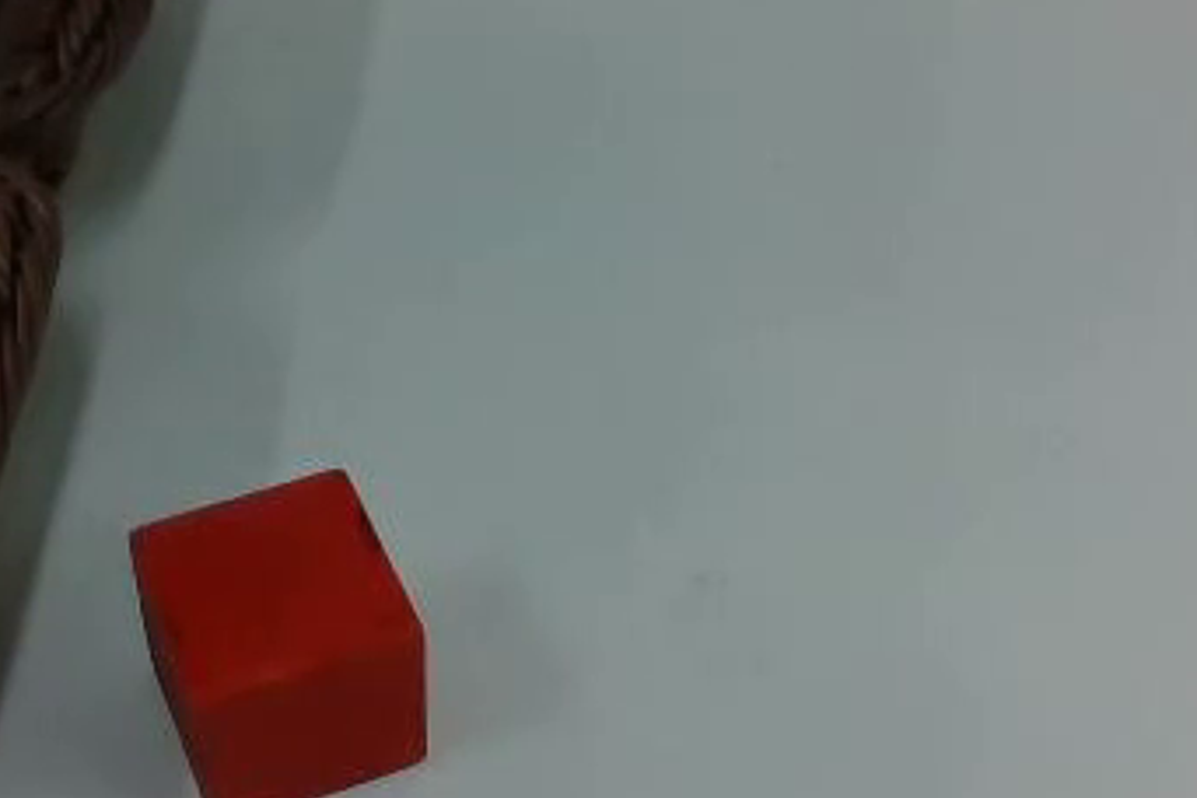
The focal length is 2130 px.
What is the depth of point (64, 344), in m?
0.555
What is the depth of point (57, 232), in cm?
49.5
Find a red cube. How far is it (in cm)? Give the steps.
Position in the image: (281, 624)
Endpoints: (238, 498), (336, 790)
Span in the image = √((336 - 238)² + (790 - 498)²) = 308 px
Actual span ≈ 6.6 cm
Distance = focal length × actual span / span in the image = 2130 × 6.6 / 308 = 45.6 cm
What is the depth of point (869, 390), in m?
0.533
